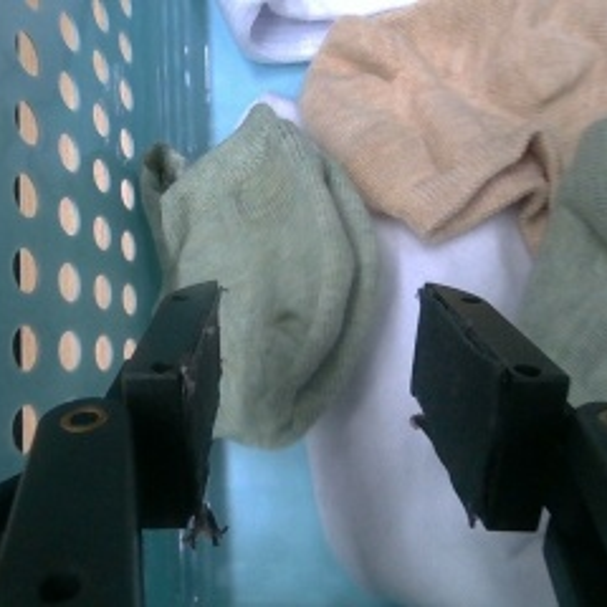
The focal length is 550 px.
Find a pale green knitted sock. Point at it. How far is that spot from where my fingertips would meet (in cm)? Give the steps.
Where the fingertips would meet: at (308, 335), depth ≈ 11.2 cm
Pale green knitted sock: at (259, 221), depth ≈ 11.8 cm
Forward = object depth − fingertip depth = 11.8 − 11.2 = 0.6 cm
Right of the fingertips ≈ -1.0 cm
Down from the fingertips ≈ -2.4 cm
Distance = √(forward² + right² + down²) = √(0.6² + (-1.0)² + (-2.4)²) = 2.7 cm
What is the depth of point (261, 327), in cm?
11.0
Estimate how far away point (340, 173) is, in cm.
12.4
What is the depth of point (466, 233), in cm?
13.8
